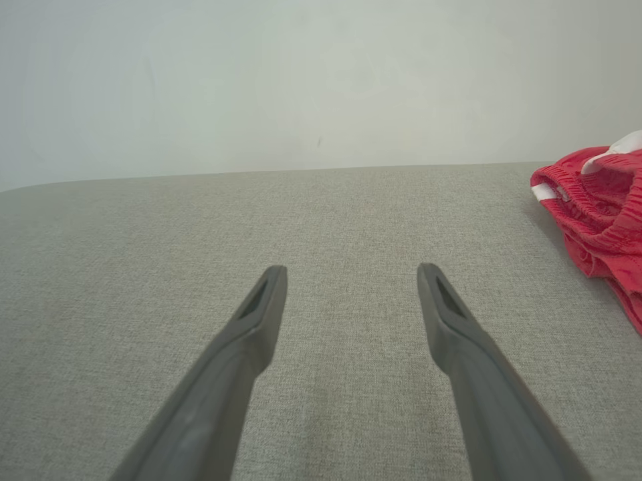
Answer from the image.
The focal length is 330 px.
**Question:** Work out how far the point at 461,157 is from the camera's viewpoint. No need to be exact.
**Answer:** approximately 0.55 m

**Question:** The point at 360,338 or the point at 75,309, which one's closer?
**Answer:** the point at 360,338

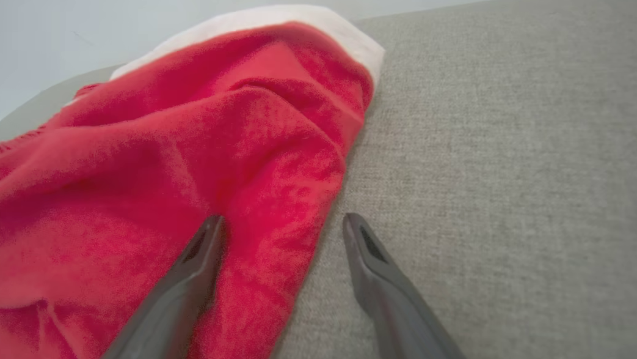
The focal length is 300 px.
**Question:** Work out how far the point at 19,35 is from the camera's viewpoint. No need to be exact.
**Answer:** approximately 0.55 m

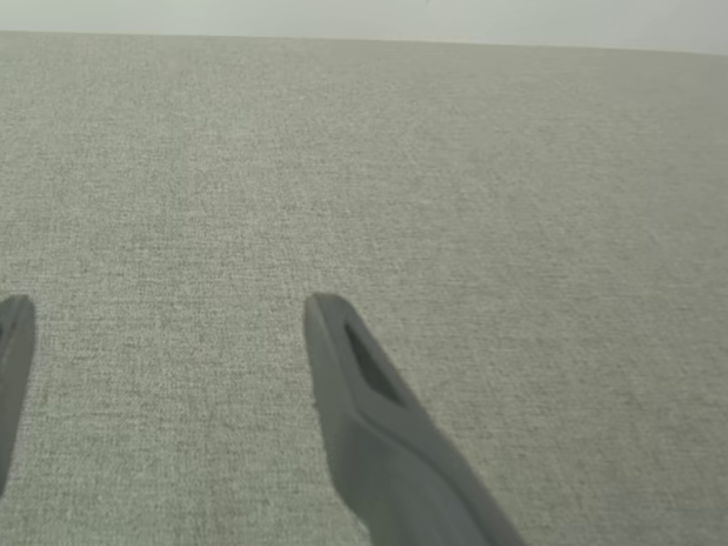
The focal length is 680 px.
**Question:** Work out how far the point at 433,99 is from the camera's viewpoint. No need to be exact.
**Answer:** approximately 0.37 m

